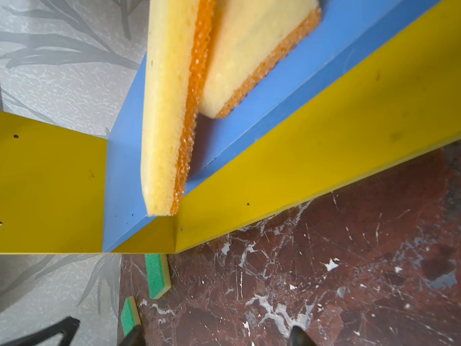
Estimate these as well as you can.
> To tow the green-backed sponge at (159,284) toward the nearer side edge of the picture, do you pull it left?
yes
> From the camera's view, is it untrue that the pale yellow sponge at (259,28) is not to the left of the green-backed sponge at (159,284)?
no
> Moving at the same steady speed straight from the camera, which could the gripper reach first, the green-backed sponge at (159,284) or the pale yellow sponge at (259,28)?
the pale yellow sponge
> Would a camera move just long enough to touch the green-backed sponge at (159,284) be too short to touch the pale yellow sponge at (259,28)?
no
